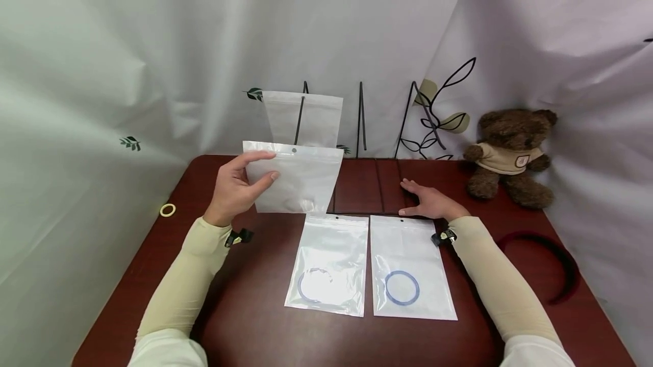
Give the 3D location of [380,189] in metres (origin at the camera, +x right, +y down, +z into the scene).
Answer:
(0.138, 0.016, 0.664)

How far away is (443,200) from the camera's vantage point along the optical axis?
0.527m

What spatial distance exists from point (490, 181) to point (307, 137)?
474 mm

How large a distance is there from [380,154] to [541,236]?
0.441 metres

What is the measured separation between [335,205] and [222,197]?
12.44 inches

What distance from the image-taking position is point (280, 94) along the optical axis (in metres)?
0.472

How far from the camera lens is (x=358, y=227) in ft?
1.915

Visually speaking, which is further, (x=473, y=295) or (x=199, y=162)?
(x=199, y=162)

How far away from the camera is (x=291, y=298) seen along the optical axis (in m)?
0.483

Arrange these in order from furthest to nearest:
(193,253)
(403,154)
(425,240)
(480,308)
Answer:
(403,154), (425,240), (480,308), (193,253)

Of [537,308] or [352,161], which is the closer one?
[537,308]

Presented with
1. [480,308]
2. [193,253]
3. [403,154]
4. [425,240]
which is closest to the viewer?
[193,253]

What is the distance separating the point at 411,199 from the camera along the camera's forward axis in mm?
649

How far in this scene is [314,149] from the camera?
15.11 inches

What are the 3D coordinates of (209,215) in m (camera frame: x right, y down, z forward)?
(-0.201, 0.058, 0.389)

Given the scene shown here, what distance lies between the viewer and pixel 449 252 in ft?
1.769

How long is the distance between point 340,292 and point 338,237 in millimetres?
134

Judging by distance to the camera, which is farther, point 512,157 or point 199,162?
point 199,162

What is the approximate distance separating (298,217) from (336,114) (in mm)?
293

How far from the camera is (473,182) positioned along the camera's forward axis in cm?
60.6

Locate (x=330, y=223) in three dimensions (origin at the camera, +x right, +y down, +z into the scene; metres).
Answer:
(-0.002, 0.110, 0.594)

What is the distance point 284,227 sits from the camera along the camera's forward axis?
1.921 feet

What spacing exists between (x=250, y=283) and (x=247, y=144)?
1.088ft
